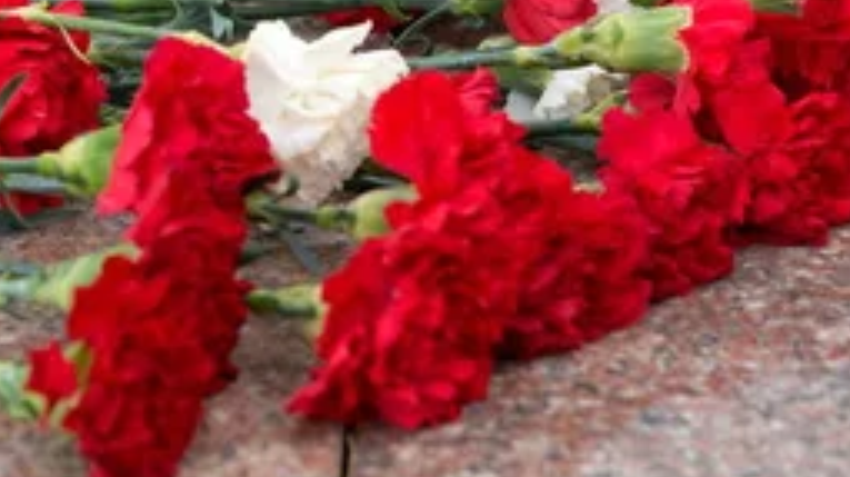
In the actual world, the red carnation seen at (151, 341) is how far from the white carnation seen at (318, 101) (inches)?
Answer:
about 3.6 inches
